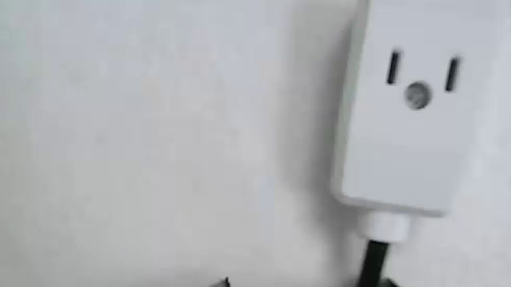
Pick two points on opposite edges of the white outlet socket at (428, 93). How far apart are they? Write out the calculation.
Actual span ≈ 3.2 cm
Endpoints: (345, 81), (481, 102)
Span in pixels = √((481 - 345)² + (102 - 81)²) = 138 px
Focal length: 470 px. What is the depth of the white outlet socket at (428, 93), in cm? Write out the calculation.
Distance = focal length × actual span / span in pixels = 470 × 3.2 / 138 = 10.9 cm
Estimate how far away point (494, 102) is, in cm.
12.5
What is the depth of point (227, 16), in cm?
13.2
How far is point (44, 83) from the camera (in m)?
0.141
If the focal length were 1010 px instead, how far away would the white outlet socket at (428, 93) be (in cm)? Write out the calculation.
Distance = focal length × actual span / span in pixels = 1010 × 3.2 / 138 = 23.4 cm
